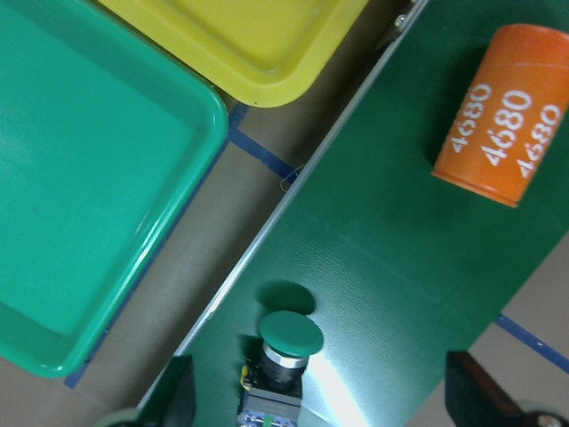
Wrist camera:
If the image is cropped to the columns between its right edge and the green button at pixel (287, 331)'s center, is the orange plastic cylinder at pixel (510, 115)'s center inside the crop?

yes

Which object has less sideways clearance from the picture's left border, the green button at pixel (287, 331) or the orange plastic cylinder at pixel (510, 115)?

the green button

